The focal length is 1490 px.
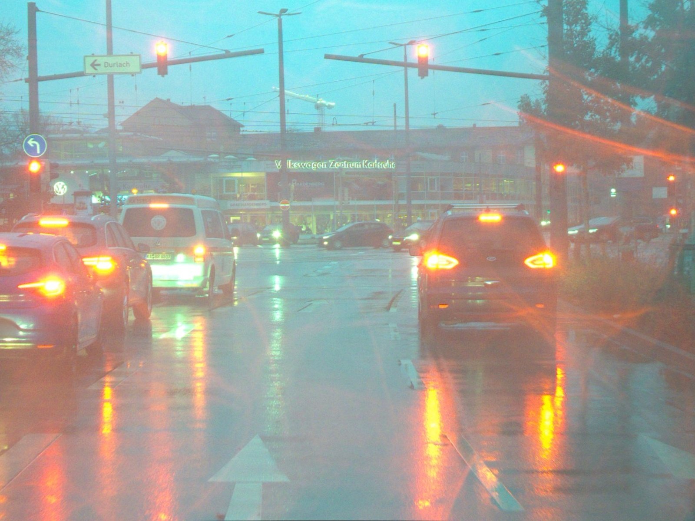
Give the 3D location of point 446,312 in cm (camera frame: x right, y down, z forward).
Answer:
(130, 68, 1946)

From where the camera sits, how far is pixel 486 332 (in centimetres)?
1940

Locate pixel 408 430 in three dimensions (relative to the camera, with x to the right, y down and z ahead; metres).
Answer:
(0.79, 2.18, 19.30)

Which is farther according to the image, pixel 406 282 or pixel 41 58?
pixel 41 58

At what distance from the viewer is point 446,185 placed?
63.6 ft

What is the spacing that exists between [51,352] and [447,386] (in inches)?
266

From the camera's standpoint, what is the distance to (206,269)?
93.5 feet

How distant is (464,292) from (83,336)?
21.3ft

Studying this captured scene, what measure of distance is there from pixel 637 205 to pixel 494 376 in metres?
5.05

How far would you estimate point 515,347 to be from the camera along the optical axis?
64.1 feet

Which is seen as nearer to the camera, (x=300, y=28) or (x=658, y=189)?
(x=658, y=189)

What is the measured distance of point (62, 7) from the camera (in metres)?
38.5

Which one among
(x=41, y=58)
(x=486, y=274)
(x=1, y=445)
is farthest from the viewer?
(x=41, y=58)

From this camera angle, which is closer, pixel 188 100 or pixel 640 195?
pixel 640 195

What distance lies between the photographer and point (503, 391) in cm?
1938

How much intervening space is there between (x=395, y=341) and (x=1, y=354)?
6.56 meters

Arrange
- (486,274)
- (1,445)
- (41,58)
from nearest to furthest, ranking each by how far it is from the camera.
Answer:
1. (1,445)
2. (486,274)
3. (41,58)

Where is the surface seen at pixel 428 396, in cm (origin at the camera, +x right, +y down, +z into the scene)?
(105, 175, 1935)

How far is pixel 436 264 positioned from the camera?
19.6 metres

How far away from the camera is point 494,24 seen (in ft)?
49.0

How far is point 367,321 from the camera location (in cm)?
1959

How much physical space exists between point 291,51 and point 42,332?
25875mm

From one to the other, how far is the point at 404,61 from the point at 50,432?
2640 cm
